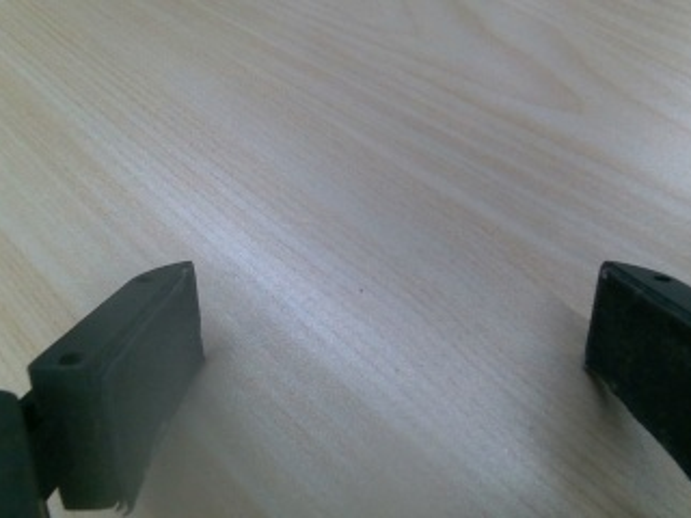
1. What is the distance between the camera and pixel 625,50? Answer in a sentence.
Pixel 625,50 lies at roughly 14.6 cm from the camera.
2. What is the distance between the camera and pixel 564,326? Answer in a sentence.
Pixel 564,326 lies at roughly 10.5 cm from the camera.
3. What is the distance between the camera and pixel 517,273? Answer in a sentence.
Pixel 517,273 lies at roughly 11.2 cm from the camera.
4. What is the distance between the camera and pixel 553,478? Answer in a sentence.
Pixel 553,478 lies at roughly 9.1 cm from the camera.
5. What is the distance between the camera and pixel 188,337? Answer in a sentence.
Pixel 188,337 lies at roughly 8.7 cm from the camera.
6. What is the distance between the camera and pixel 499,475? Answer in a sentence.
Pixel 499,475 lies at roughly 9.1 cm from the camera.
